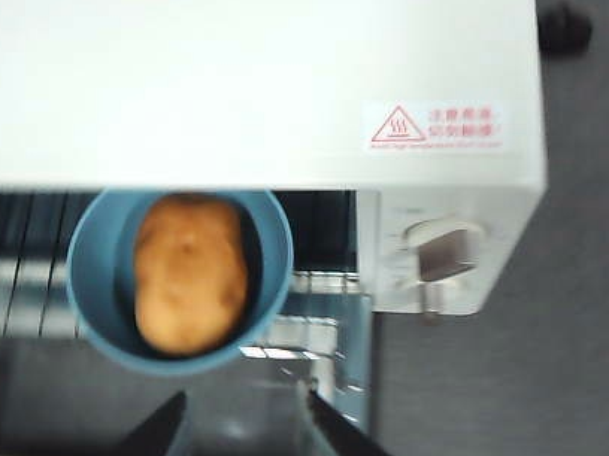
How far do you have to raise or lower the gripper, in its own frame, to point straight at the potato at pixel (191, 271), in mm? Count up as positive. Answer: -48
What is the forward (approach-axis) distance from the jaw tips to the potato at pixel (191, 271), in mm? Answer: 202
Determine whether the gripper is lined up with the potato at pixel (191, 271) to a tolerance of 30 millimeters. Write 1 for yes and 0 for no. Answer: 0
